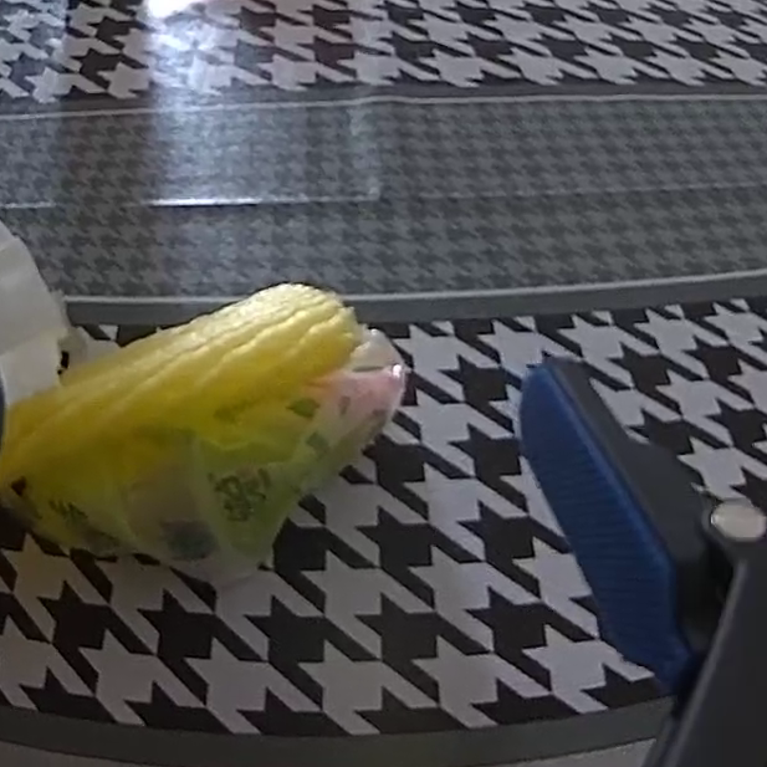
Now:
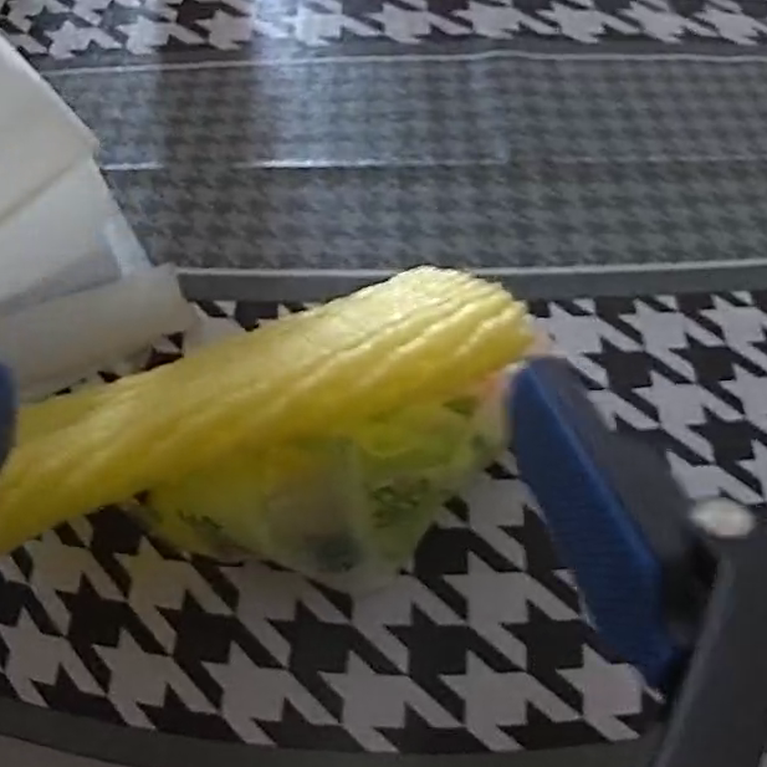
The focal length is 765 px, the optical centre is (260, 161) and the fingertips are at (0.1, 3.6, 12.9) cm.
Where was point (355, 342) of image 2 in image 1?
[197, 346]
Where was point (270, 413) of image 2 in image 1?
[118, 408]
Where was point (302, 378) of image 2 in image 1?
[148, 377]
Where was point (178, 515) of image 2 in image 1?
[50, 506]
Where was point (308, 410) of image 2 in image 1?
[152, 405]
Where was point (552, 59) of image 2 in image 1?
[430, 103]
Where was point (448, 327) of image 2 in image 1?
[279, 331]
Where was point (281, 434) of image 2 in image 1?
[130, 427]
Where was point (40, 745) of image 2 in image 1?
out of view
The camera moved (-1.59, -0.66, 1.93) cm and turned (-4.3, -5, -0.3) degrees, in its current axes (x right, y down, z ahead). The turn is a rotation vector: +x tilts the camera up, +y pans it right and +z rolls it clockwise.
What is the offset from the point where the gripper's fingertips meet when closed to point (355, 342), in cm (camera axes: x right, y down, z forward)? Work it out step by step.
Match in image 1: (197, 346)
Lens distortion: small
Corrected for the turn = (197, 346) rotated by (4.3, 5, 0.3) degrees = (264, 286)
Parallax in x = 264 − 355 = -91 px
Pixels from centre = 264 − 260 = 4 px
Depth = (focal length × move right − pixels from centre × move ahead) / parallax = (765 × (-1.59) − 4 × 1.93) / (-91) = (-1216.35 − 7.72) / (-91) = -1224.07 / (-91) = 13.5 cm
Right of the camera = (x − centre x) × depth / focal length = (355 − 260) × 13.5 / 765 = 1.7 cm
Down from the camera = (y − centre y) × depth / focal length = (342 − 161) × 13.5 / 765 = 3.2 cm
Offset = (right, down, depth) − fingertips = (1.7, 3.2, 13.5) − (0.1, 3.6, 12.9) = (1.6, -0.4, 0.6) cm
Is that point where the fingertips would close? maybe
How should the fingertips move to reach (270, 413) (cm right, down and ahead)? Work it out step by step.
Match in image 1: (118, 408)
Lens distortion: too large to triangulate
Depth by eye ≈ 12.4 cm
Right of the camera = (x − centre x) × depth / focal length = (270 − 260) × 12.4 / 765 = 0.2 cm
Down from the camera = (y − centre y) × depth / focal length = (413 − 161) × 12.4 / 765 = 4.1 cm
Offset = (right, down, depth) − fingertips = (0.2, 4.1, 12.4) − (0.1, 3.6, 12.9) = (0.1, 0.5, -0.5) cm
Is that point where the fingertips would close? yes
